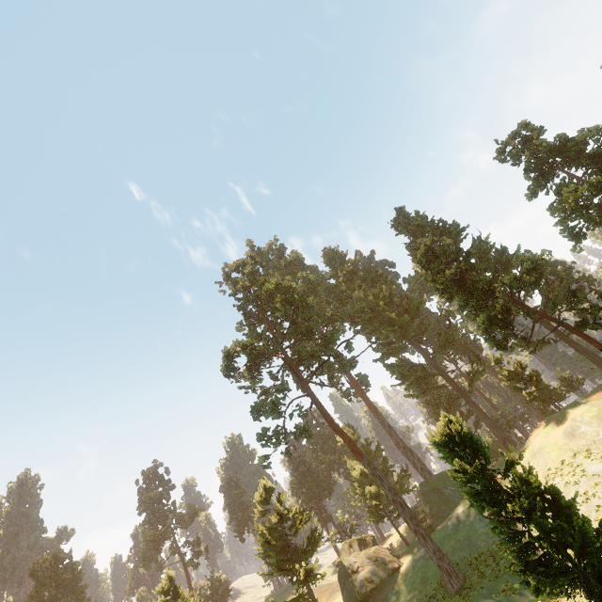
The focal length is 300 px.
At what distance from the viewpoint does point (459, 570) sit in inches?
1064

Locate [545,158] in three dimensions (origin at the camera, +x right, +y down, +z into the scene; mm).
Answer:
(21376, -12480, 26359)

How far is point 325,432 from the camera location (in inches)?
2815

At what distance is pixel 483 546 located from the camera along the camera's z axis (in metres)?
28.3

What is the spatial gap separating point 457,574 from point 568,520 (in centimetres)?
2189

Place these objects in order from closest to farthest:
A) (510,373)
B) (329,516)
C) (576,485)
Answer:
(576,485)
(510,373)
(329,516)

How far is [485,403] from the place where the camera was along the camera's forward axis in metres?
75.4

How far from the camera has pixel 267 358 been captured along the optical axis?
4519cm

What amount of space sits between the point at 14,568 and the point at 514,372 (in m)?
124

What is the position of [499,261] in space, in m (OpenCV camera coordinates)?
(29.89, -6.03, 45.44)

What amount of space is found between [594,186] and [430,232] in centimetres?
2957

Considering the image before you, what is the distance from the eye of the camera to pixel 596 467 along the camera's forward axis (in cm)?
2512

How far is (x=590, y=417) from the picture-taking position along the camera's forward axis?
2966cm

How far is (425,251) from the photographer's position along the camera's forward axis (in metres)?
33.1

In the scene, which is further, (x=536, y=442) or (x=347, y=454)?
(x=347, y=454)

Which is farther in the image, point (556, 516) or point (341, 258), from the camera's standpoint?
point (341, 258)

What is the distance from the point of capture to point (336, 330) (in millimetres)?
42375

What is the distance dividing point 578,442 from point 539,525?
26.7 metres

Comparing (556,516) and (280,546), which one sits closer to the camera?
(556,516)

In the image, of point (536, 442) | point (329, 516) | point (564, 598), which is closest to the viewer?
point (564, 598)

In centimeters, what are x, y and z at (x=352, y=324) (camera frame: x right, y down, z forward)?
(1006, 452, 5906)

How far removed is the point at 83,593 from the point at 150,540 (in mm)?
11820

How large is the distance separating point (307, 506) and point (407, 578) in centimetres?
4193
